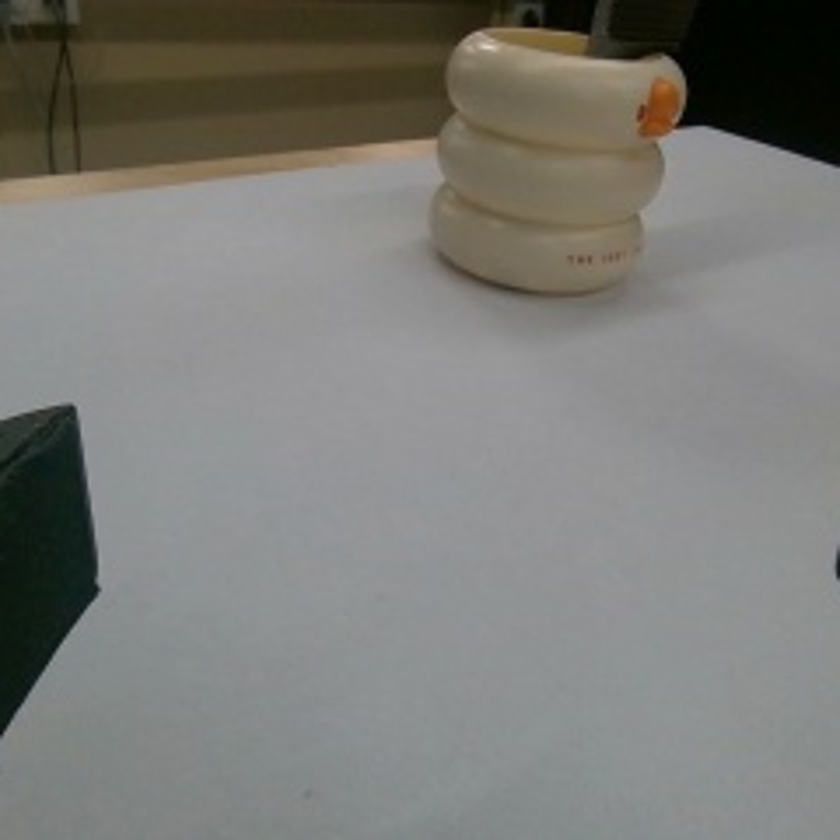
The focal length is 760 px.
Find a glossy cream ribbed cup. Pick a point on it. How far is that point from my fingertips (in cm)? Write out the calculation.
Where the fingertips would meet: at (453, 434), depth ~ 11.2 cm
Glossy cream ribbed cup: at (547, 145), depth ~ 31.0 cm
Forward = object depth - fingertip depth = 31.0 - 11.2 = 19.8 cm
Right of the fingertips ~ 5.6 cm
Down from the fingertips ~ -11.5 cm
Total distance = sqrt(forward**2 + right**2 + down**2) = sqrt(19.8**2 + 5.6**2 + (-11.5)**2) = 23.6 cm
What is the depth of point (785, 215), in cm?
48.0
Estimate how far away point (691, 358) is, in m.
0.309
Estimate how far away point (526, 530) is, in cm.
21.4
